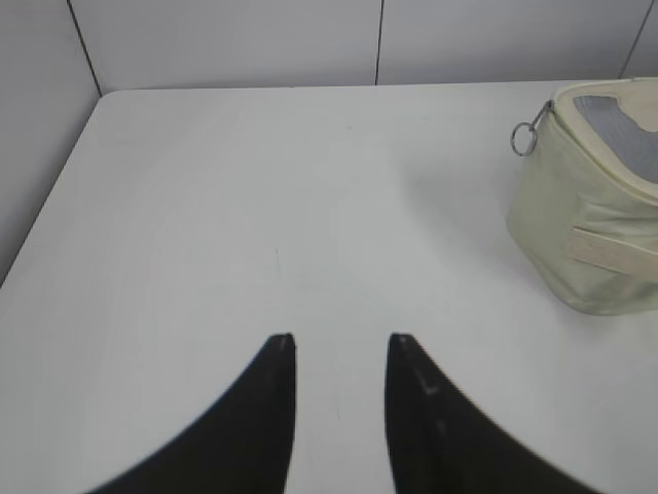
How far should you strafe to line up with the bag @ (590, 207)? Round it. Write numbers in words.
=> right: nineteen centimetres
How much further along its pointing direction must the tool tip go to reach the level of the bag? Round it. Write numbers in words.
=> twenty-six centimetres
